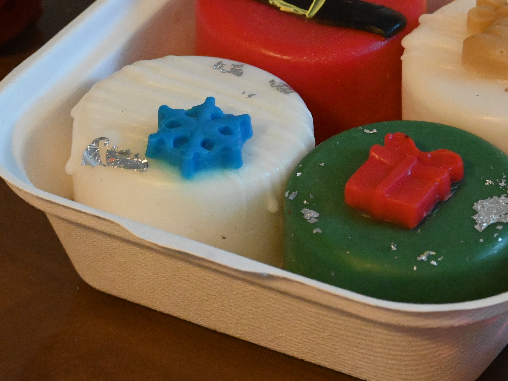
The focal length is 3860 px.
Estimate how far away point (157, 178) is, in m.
0.955
